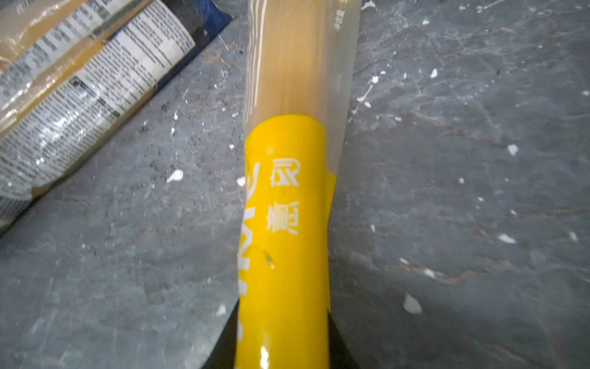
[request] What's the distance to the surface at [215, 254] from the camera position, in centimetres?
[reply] approximately 12.6 cm
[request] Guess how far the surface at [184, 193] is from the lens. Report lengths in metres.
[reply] approximately 0.145 m
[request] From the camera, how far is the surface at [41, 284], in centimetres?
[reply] approximately 14.3 cm
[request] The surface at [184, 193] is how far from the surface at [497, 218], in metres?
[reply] approximately 0.182 m
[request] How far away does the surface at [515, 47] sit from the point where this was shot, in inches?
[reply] approximately 5.2 in
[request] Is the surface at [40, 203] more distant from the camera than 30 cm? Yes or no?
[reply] no
